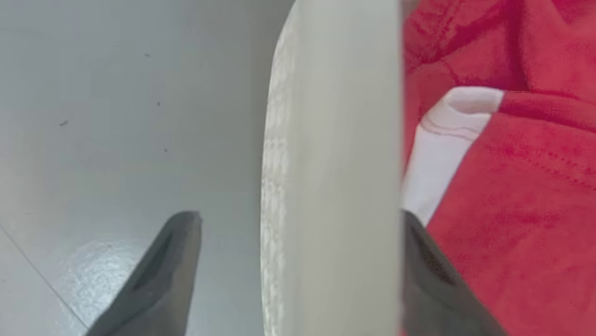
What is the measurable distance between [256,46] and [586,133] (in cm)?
12.7

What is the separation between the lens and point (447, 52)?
0.531 ft

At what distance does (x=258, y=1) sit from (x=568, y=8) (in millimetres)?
116

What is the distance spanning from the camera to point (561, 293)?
156 millimetres

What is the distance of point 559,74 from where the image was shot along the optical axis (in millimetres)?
149

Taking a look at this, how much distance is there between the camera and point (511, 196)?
152 millimetres

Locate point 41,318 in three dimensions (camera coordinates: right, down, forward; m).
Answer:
(-0.107, 0.063, 0.193)

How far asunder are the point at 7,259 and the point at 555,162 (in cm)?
20.8

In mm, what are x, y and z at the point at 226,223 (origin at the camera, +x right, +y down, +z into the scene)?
(-32, 24, 204)

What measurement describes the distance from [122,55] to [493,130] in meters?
0.145

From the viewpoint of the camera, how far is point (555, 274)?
155mm

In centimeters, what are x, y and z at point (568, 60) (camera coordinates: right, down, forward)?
(8.7, -3.5, 14.9)

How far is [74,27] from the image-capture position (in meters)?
0.186

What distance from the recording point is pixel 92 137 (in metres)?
0.193

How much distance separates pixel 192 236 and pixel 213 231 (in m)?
0.107

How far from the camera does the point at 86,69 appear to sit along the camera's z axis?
18.9 centimetres

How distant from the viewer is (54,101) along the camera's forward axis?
0.621ft

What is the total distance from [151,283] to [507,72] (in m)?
0.133
